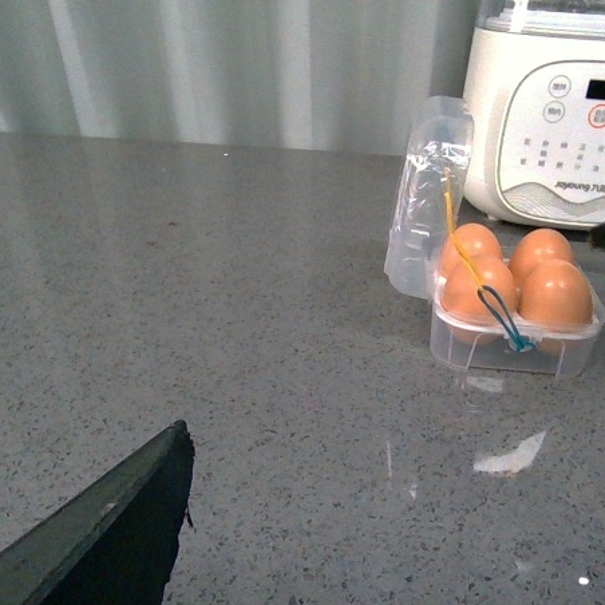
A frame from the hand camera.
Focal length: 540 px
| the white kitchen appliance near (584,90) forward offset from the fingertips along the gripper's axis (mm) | 386 |
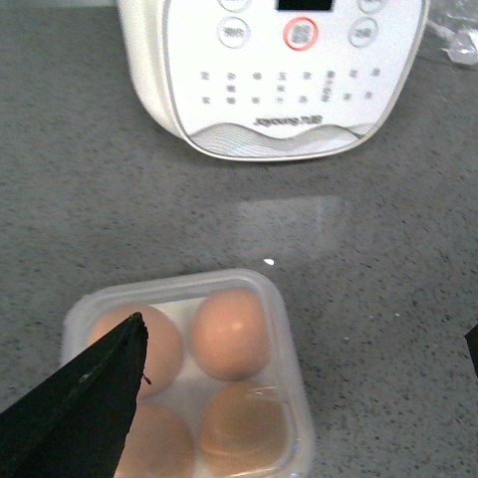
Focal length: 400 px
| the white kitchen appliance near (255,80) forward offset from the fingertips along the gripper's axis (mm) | 176 |
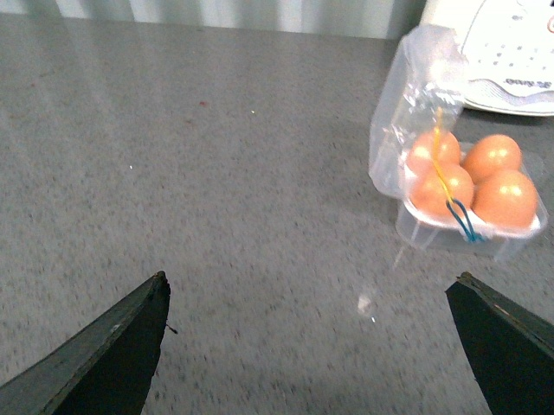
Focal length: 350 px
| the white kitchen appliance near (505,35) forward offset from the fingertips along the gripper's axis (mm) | 305 |
